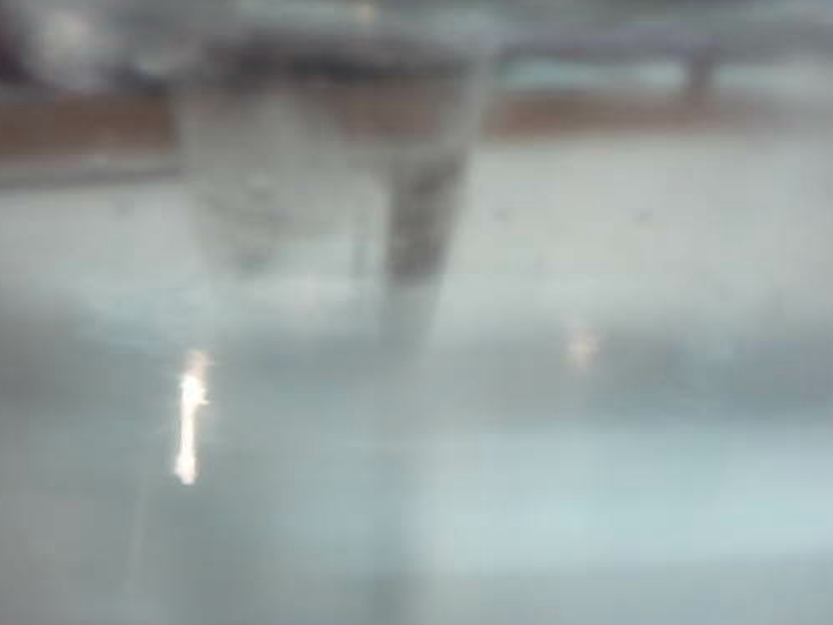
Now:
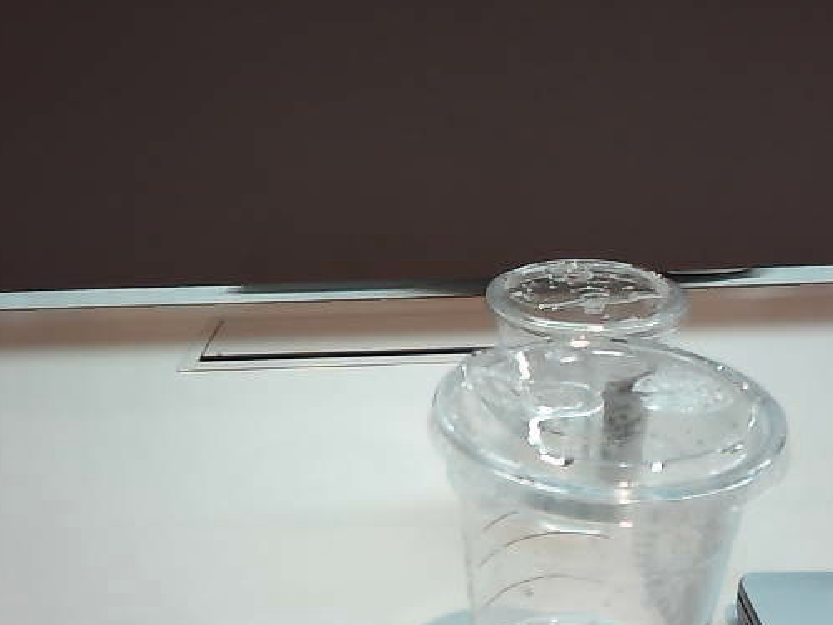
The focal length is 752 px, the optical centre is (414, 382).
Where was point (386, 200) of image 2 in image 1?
out of view
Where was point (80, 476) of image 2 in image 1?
out of view
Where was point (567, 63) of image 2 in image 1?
out of view
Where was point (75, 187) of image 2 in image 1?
out of view
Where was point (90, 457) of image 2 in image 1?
out of view
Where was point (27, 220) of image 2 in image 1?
out of view
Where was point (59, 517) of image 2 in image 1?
out of view
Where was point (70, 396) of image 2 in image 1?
out of view
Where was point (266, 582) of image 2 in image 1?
out of view
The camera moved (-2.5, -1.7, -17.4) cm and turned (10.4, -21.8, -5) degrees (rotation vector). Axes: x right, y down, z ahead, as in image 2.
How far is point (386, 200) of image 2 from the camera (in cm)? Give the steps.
In image 1: out of view, so can't triangulate
Estimated depth ~ 67.1 cm
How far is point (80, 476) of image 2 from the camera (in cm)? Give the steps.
In image 1: out of view, so can't triangulate
Estimated depth ~ 46.0 cm
